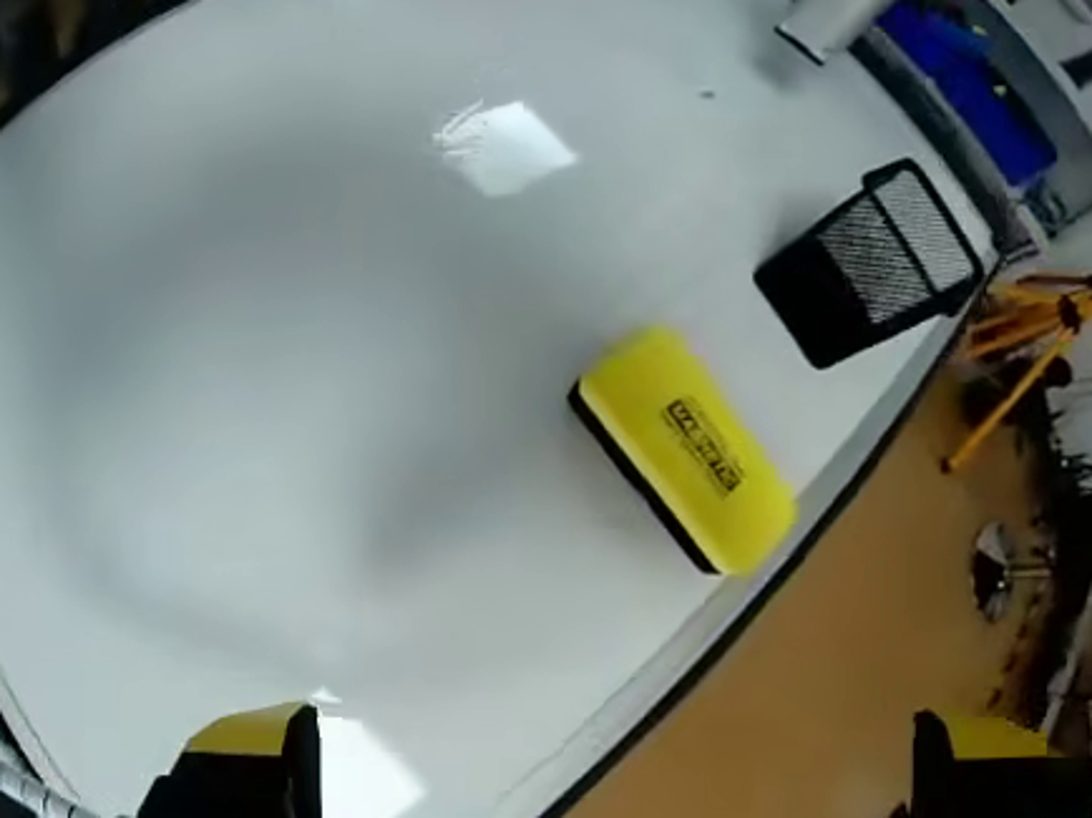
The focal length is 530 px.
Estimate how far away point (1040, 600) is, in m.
1.74
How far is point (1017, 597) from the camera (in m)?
1.66
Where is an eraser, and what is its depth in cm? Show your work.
Location: (685, 446)
Opposite edges: (607, 347), (769, 553)
Size in pixels = sqrt((769 - 607)^2 + (553 - 347)^2) = 262 px
Physical size: about 11.2 cm
Distance from the camera = focal length * physical size / size in pixels = 530 * 11.2 / 262 = 22.7 cm
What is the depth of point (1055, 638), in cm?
178.5
